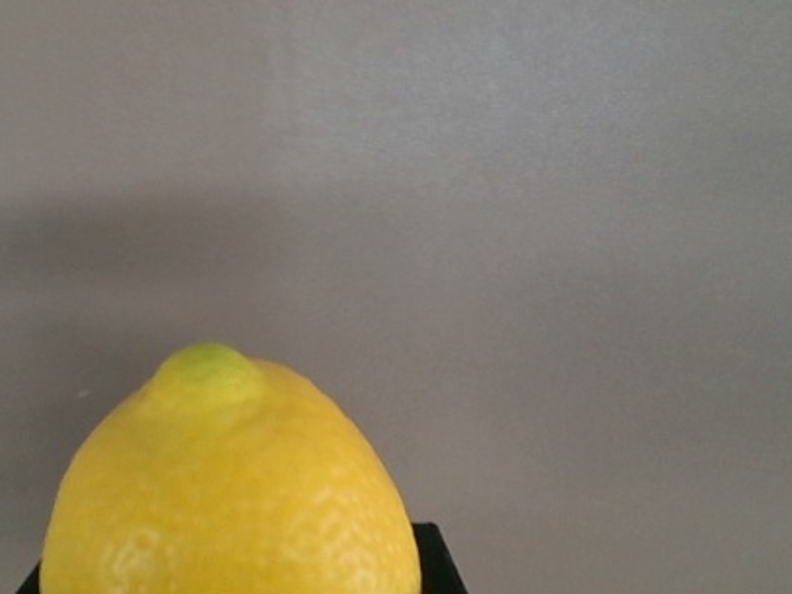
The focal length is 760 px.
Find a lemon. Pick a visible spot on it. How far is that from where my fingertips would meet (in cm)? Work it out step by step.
Where the fingertips would meet: pixel (251, 554), depth ≈ 16.4 cm
Lemon: pixel (232, 573), depth ≈ 11.2 cm
Forward = object depth - fingertip depth = 11.2 - 16.4 = -5.2 cm
Right of the fingertips ≈ 0.1 cm
Down from the fingertips ≈ -1.6 cm
Straight-line distance = √(forward² + right² + down²) = √((-5.2)² + 0.1² + (-1.6)²) = 5.4 cm
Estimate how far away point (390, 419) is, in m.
0.296
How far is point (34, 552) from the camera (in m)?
0.304
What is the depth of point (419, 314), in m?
0.289
